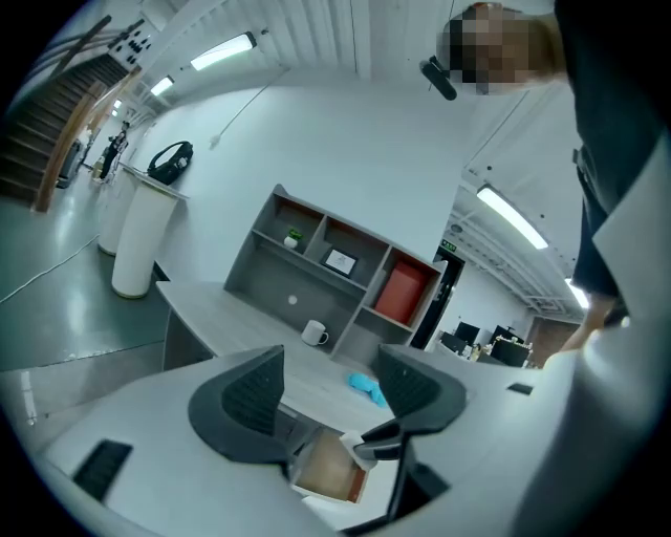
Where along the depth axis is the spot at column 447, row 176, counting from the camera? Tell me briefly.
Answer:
The distance from the camera to the spot at column 447, row 176 is 77.6 centimetres.
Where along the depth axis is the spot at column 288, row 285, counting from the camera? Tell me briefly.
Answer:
The distance from the camera to the spot at column 288, row 285 is 80.7 centimetres.
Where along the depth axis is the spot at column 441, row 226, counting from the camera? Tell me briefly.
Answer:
The distance from the camera to the spot at column 441, row 226 is 76.2 centimetres.
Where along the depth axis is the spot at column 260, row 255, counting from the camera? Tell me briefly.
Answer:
The distance from the camera to the spot at column 260, row 255 is 83.1 centimetres.
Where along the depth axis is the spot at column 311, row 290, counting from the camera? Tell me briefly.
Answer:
The distance from the camera to the spot at column 311, row 290 is 79.4 centimetres.
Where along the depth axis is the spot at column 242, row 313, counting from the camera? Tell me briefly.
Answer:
The distance from the camera to the spot at column 242, row 313 is 61.9 centimetres.
